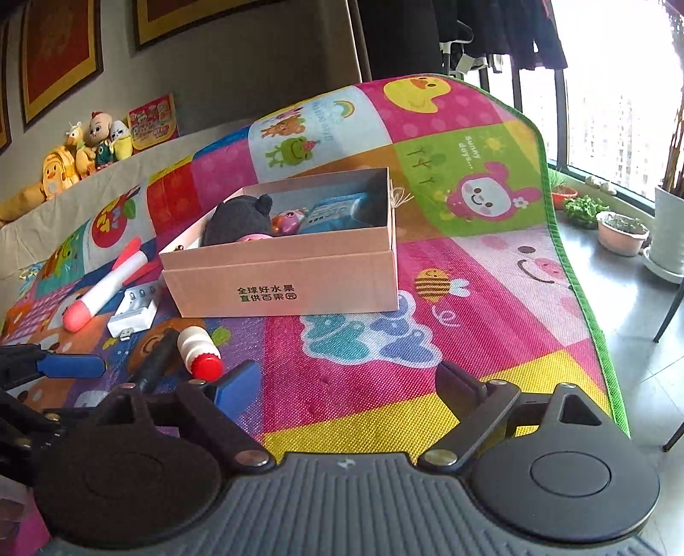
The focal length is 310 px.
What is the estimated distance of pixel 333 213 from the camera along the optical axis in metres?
0.32

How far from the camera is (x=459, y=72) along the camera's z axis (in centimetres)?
115.2

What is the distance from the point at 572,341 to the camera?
7.22 inches

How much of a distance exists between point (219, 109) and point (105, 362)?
1.20m

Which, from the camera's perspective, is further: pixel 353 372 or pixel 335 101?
pixel 335 101

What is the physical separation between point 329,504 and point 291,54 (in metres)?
1.37

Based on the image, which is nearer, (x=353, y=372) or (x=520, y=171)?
(x=353, y=372)

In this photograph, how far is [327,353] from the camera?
21.4 cm

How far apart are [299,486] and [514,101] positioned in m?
3.42

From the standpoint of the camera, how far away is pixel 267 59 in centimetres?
100.7

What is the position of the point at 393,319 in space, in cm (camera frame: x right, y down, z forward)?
(3.5, 2.3, 23.4)

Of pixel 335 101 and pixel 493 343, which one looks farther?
pixel 335 101

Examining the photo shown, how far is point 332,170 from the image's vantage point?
0.43m

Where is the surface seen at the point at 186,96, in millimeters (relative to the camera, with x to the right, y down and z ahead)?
(-669, -804, 1036)

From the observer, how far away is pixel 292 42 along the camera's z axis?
980mm

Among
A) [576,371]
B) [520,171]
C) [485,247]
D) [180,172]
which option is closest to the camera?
[576,371]

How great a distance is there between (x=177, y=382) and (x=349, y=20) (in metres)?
0.83

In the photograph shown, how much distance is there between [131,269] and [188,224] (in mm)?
119

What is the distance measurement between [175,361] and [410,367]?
17.8cm

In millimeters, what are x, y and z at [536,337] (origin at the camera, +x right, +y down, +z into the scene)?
(133, 35, 193)

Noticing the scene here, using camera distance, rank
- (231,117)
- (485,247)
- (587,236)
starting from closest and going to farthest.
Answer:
(485,247), (231,117), (587,236)

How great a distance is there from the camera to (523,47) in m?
1.01

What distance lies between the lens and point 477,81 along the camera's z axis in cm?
285.1
